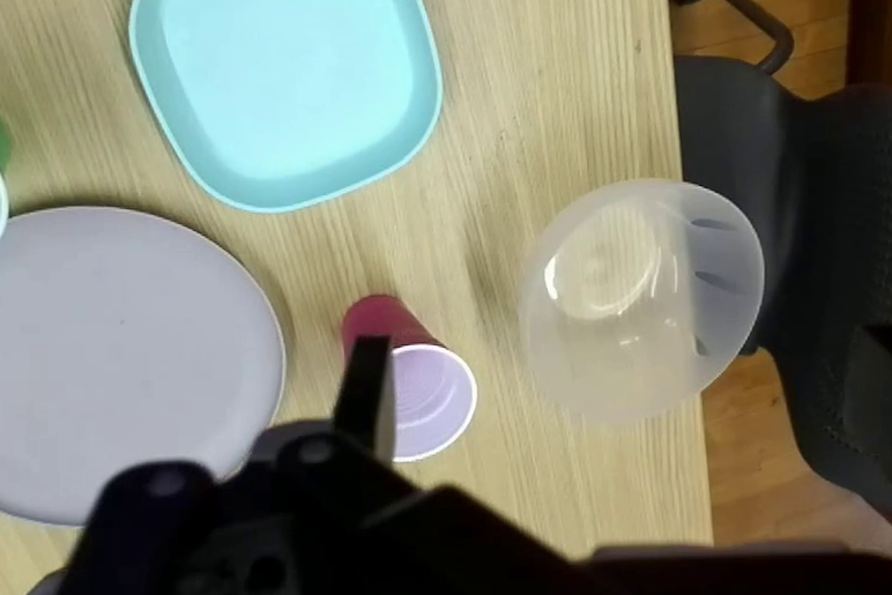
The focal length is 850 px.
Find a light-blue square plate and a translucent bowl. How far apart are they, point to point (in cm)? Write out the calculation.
Light-blue square plate: at (287, 60), depth: about 57.8 cm
Translucent bowl: at (640, 312), depth: about 74.5 cm
Difference across the image: about 32.9 cm
Depth difference = 74.5 - 57.8 = 16.7 cm
Distance = sqrt(difference across the image^2 + depth difference^2) = sqrt(32.9^2 + 16.7^2) = 36.9 cm
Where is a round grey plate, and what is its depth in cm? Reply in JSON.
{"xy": [86, 359], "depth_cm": 62.1}
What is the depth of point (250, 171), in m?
0.60
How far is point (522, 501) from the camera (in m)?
0.80
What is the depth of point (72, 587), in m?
0.09
